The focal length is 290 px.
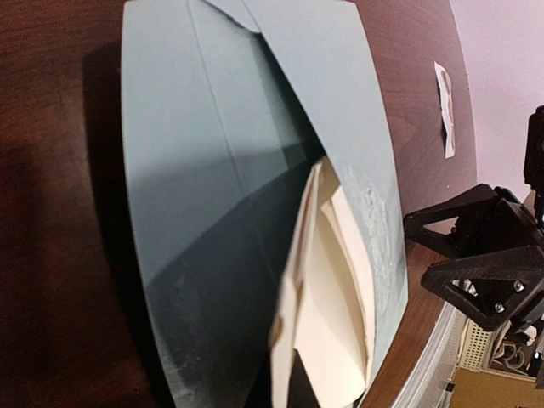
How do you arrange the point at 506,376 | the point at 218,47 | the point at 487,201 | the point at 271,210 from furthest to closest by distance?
the point at 506,376
the point at 487,201
the point at 271,210
the point at 218,47

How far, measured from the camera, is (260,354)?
9.7 cm

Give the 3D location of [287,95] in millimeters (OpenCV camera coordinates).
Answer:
(3, -43, 99)

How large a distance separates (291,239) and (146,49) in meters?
0.08

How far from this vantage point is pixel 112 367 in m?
0.06

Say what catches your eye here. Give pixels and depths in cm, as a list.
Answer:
- envelope [213, 169]: 7.9 cm
- small white sticker strip [444, 98]: 28.4 cm
- letter [327, 323]: 12.0 cm

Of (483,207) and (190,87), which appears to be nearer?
(190,87)

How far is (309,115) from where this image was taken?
108mm

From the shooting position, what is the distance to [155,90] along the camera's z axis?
0.06 metres

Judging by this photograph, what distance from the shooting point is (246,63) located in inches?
3.30

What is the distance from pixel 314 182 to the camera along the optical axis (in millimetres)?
106

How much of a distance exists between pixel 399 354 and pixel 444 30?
0.45 m

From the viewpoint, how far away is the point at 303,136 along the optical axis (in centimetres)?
10.5

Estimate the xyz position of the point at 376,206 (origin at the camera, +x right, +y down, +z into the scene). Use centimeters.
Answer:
(5.2, -0.4, 15.0)

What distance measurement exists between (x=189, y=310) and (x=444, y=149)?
31.3cm

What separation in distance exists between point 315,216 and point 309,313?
39 millimetres

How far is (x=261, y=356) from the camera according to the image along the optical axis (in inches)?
3.82

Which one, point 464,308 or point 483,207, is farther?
point 483,207
